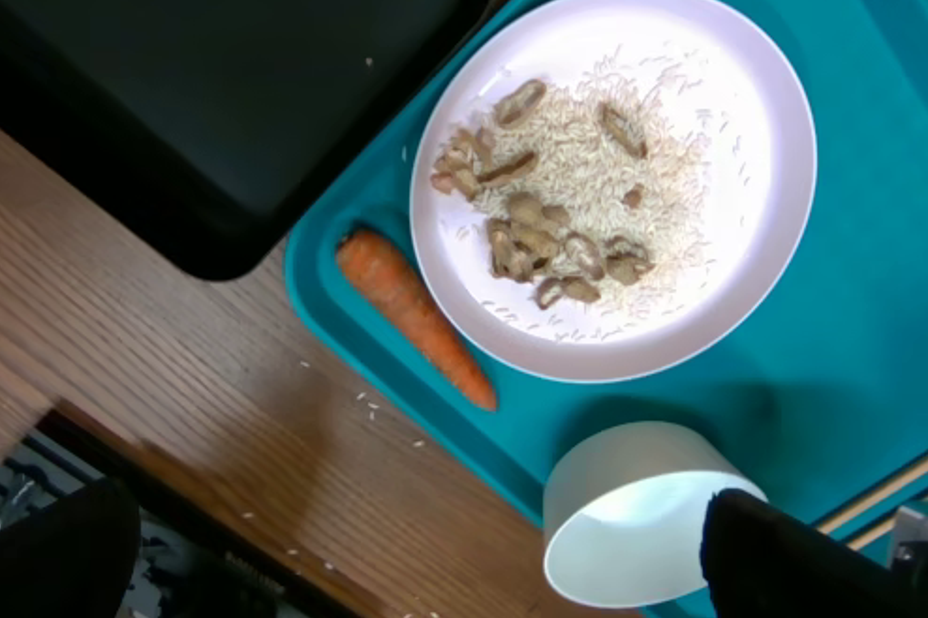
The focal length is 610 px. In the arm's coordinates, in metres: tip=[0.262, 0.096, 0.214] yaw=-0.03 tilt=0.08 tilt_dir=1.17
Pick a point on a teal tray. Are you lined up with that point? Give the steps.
Teal tray: at (868, 361)
Going straight down, the gripper lands at: (408, 208)
Error right in the image: about 0.258 m
Error up in the image: about -0.088 m
Image right, in the arm's axes = (cos(yaw), sin(yaw)) = (cos(-0.03), sin(-0.03)) = (1.000, -0.030)
Image up, in the arm's axes = (-sin(yaw), cos(yaw)) = (0.030, 1.000)
Move = error right * image right + error up * image up = 0.258 * (1.000, -0.030) + (-0.088) * (0.030, 1.000) = (0.255, -0.096) m
Target = tip + move = (0.262, 0.096) + (0.255, -0.096) = (0.517, 0.000) m
Length of the move = sqrt(0.255^2 + (-0.096)^2) = 0.272 m
Lined up (within 0.02 m)? 0.272 >= 0.02, so no
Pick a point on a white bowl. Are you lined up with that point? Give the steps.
White bowl: at (564, 344)
Going straight down, the gripper lands at: (408, 208)
Error right in the image: about 0.082 m
Error up in the image: about -0.076 m
Image right, in the arm's axes = (cos(yaw), sin(yaw)) = (cos(-0.03), sin(-0.03)) = (1.000, -0.030)
Image up, in the arm's axes = (-sin(yaw), cos(yaw)) = (0.030, 1.000)
Move = error right * image right + error up * image up = 0.082 * (1.000, -0.030) + (-0.076) * (0.030, 1.000) = (0.080, -0.078) m
Target = tip + move = (0.262, 0.096) + (0.080, -0.078) = (0.342, 0.018) m
Length of the move = sqrt(0.080^2 + (-0.078)^2) = 0.112 m
Lined up (within 0.02 m)? 0.112 >= 0.02, so no
